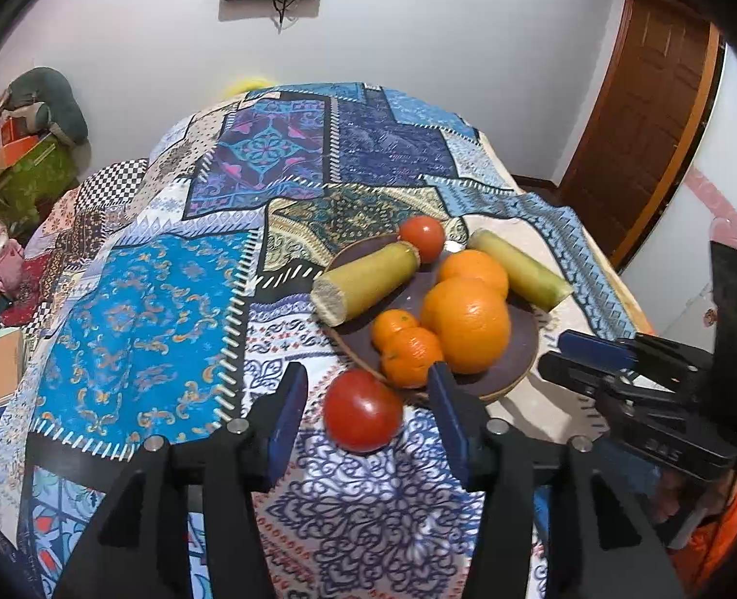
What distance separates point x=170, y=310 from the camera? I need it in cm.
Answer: 21.8
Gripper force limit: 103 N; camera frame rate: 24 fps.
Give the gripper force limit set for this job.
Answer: 103 N
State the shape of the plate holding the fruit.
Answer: Round
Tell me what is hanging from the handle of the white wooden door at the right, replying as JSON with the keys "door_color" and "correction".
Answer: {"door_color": "brown", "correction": "The wooden door at the right is brown, not white, and nothing can be seen hanging from a handle."}
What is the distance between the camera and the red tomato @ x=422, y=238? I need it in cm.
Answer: 27.5
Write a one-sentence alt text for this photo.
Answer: A black gripper reaches toward a red tomato beside a plate of produce on a patchwork cloth.
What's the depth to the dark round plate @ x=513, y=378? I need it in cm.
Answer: 19.8
